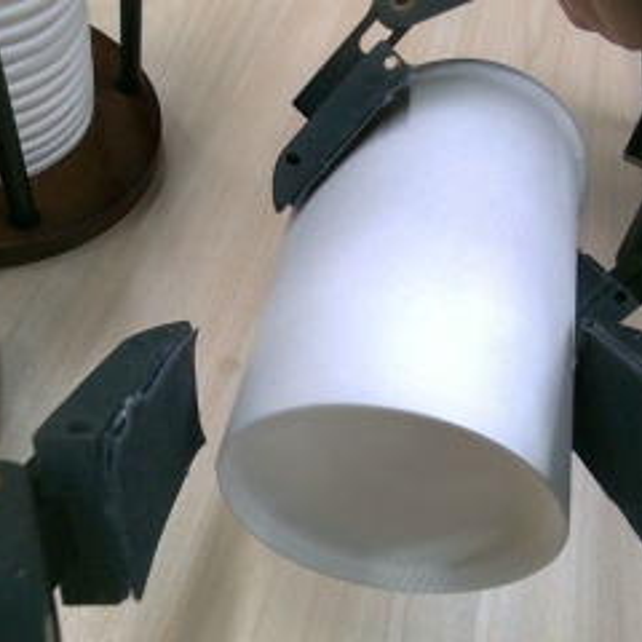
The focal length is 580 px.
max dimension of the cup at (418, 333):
10.5 cm
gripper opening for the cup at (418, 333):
5.0 cm
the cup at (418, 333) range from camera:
8.0 cm
